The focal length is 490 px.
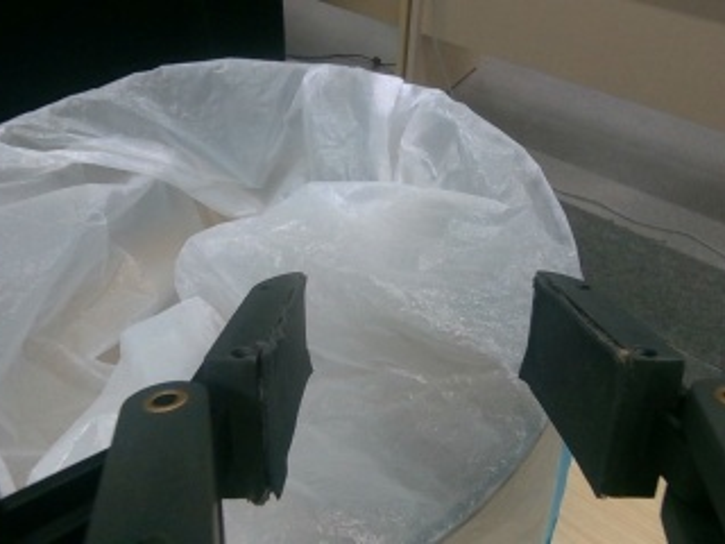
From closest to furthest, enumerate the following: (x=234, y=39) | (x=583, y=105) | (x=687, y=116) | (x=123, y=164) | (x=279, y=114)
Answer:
(x=123, y=164) < (x=279, y=114) < (x=687, y=116) < (x=234, y=39) < (x=583, y=105)

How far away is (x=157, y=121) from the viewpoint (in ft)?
0.679

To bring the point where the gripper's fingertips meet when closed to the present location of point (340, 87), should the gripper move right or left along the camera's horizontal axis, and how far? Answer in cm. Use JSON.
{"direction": "left", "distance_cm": 2.0}

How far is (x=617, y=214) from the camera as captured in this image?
4.836 feet

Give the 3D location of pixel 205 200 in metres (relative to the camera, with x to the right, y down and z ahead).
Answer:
(-0.070, -0.032, 0.220)

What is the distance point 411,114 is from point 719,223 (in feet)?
5.431

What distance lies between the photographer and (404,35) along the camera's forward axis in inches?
59.95

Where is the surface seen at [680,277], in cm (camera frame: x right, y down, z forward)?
(86.3, 1.6, 130.9)

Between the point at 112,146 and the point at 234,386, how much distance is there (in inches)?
6.43

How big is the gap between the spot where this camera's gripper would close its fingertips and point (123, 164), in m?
0.142

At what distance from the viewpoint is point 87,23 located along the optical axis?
1191mm

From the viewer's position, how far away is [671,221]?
1.460m

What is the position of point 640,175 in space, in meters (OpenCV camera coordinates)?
(0.923, -0.320, 1.609)

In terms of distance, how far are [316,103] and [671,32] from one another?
51.23 inches

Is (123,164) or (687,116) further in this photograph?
(687,116)

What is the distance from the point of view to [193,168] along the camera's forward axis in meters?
0.215

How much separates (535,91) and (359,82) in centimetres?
197.8

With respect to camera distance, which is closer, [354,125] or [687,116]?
[354,125]

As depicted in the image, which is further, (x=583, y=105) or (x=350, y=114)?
(x=583, y=105)

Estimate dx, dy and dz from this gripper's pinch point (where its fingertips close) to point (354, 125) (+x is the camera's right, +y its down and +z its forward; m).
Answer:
(-0.015, -0.068, 0.095)

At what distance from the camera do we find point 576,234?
140.7cm

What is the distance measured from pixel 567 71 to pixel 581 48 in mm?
70

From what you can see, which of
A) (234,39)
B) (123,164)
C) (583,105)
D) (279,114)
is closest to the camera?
(123,164)

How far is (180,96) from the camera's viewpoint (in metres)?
0.209

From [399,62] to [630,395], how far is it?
167.2cm

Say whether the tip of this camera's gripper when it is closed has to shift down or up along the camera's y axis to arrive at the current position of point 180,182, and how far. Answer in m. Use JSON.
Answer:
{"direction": "up", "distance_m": 0.045}

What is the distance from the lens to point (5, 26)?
106.6cm
